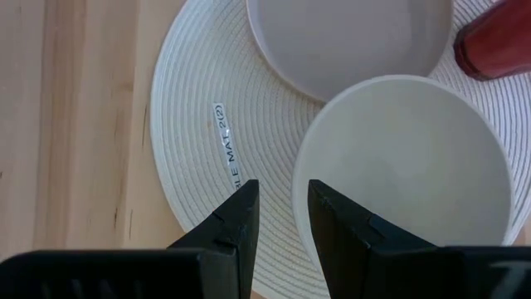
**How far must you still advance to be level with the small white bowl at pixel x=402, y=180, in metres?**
0.119 m.

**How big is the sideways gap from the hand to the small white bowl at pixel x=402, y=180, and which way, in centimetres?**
11.1 cm to the right.

